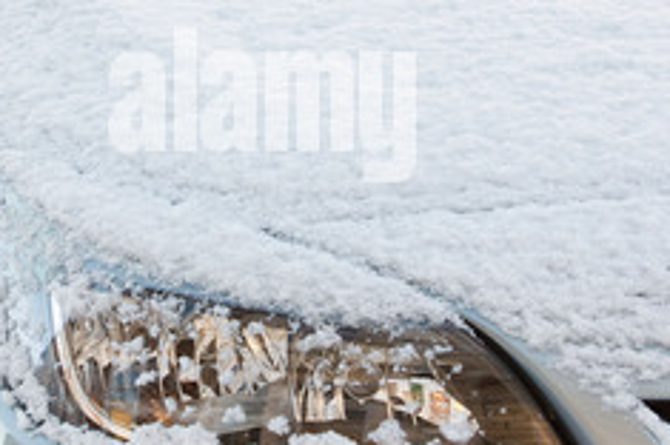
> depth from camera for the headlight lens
About 220 cm
